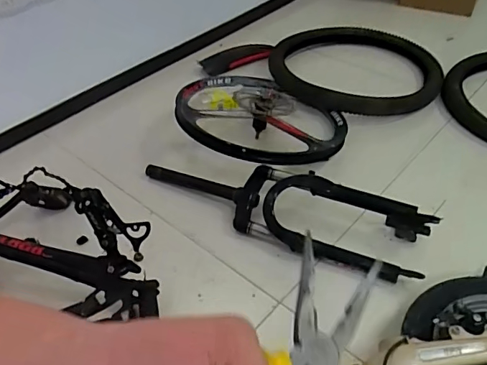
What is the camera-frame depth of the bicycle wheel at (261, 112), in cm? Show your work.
Edge pixels: (175, 102), (346, 136)
True size across the view ≈ 41.5 cm
Apparent size = sqrt((346 - 175)^2 + (136 - 102)^2) = 174 px
Focal length ≈ 460 px
Distance = focal length * true size / apparent size = 460 * 41.5 / 174 = 109.7 cm
